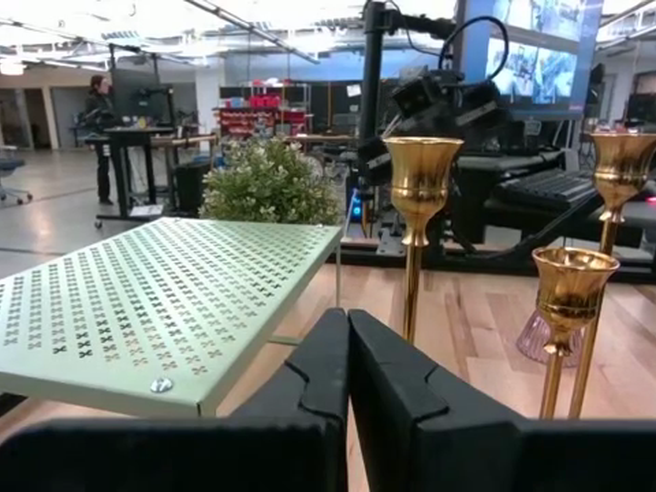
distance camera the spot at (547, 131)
Somewhere near 112.7 cm.
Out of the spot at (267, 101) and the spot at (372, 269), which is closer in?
The spot at (372, 269), it seems.
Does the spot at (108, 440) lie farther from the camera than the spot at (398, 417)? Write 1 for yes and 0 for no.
0
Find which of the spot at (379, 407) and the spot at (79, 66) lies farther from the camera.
The spot at (79, 66) is further.
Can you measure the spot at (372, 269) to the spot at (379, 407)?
They're about 64.8 cm apart.
